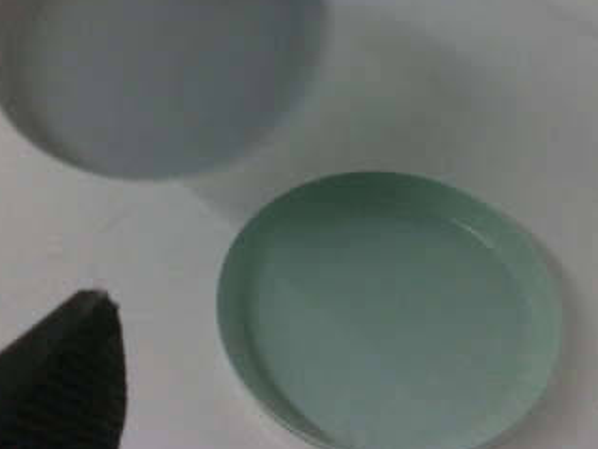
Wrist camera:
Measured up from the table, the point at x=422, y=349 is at 0.0 centimeters.
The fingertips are 28.6 centimeters off the table.
